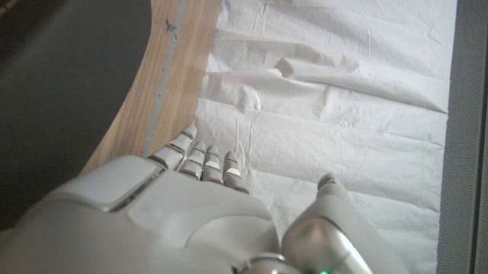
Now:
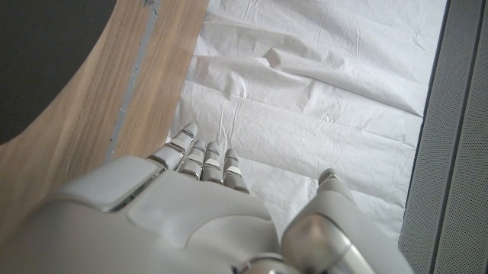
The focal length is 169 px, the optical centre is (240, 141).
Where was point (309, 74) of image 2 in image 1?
[323, 81]
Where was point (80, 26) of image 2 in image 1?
[121, 66]
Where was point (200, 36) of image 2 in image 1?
[210, 54]
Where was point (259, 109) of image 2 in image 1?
[275, 121]
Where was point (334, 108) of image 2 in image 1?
[352, 112]
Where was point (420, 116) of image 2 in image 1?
[445, 112]
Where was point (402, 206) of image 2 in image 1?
[437, 211]
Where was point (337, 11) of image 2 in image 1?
[346, 14]
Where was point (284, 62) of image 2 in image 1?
[297, 70]
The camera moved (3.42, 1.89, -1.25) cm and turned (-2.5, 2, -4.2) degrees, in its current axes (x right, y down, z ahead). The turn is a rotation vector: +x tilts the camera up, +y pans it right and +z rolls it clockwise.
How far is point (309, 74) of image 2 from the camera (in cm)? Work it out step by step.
In image 1: (323, 81)
Lens distortion: small, but non-square pixels can throw off triangulation
Depth ≈ 56.6 cm
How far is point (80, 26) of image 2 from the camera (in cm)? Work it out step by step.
In image 1: (121, 66)
Lens distortion: small, but non-square pixels can throw off triangulation
Depth ≈ 12.0 cm
